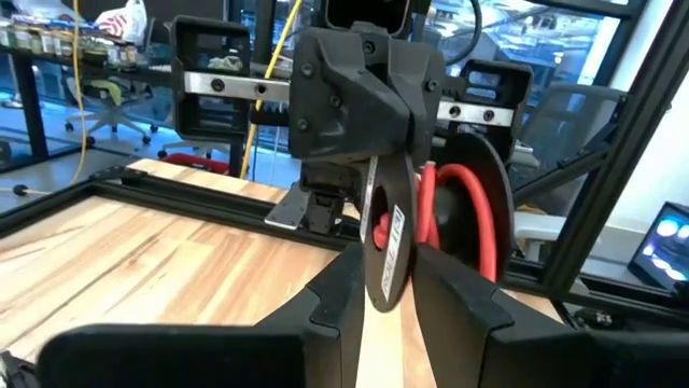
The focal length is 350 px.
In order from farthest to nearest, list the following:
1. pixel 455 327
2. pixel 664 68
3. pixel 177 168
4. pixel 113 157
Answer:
1. pixel 113 157
2. pixel 177 168
3. pixel 664 68
4. pixel 455 327

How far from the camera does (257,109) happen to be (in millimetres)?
177

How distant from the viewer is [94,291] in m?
0.37

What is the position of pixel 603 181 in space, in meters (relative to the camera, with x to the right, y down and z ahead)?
(0.330, -0.021, 0.446)

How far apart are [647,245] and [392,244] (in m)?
3.12

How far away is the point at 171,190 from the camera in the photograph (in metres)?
0.58

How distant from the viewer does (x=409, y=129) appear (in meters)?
0.11

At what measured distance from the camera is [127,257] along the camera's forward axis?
0.43 metres

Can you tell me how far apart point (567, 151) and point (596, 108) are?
15.5 centimetres

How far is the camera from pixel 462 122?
192 millimetres

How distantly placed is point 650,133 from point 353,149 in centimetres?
46.9

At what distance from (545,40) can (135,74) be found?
10.684 ft

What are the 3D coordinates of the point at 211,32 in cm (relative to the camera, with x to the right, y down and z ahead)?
(-6.3, -7.6, 16.1)

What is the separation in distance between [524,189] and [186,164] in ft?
8.22

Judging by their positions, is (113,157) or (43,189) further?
(113,157)

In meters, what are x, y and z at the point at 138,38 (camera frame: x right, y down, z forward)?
(-1.736, -1.319, 2.862)

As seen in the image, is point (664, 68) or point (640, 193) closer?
point (664, 68)

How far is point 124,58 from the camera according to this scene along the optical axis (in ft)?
6.21

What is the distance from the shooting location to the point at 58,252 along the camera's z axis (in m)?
0.41

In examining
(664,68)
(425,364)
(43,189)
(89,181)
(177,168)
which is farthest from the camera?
(43,189)

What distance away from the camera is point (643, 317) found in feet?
1.66

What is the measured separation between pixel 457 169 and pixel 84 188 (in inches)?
23.75

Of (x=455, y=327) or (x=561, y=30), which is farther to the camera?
(x=561, y=30)
